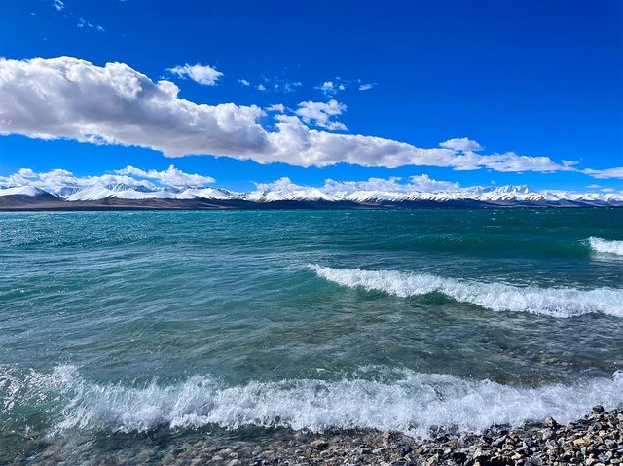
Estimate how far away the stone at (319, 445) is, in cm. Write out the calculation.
Endpoints: (311, 445), (328, 445)
Real size ≈ 33.2 cm
Apparent size = 328 − 311 = 17 px
Focal length ≈ 360 px
Depth = focal length × real size ÷ apparent size = 360 × 33.2 ÷ 17 = 703.1 cm
